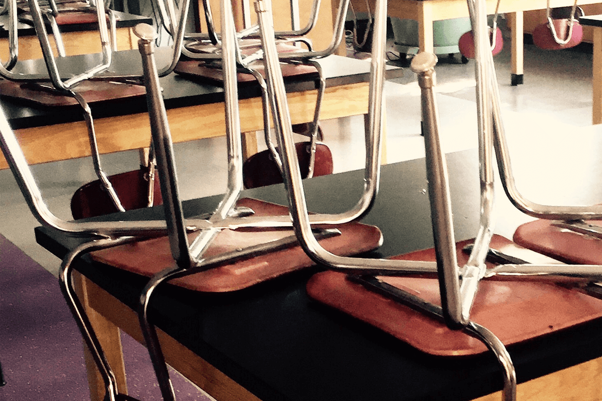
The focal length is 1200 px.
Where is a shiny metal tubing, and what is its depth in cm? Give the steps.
Location: (440, 197)
Edge pixels: (423, 53), (454, 327)
Size in the image = √((454 − 423)² + (327 − 53)²) = 276 px
Physical size ≈ 34.2 cm
Depth = focal length × physical size ÷ size in the image = 1200 × 34.2 ÷ 276 = 148.7 cm
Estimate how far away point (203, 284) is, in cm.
184.8
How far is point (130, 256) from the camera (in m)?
2.013
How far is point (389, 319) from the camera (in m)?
1.701
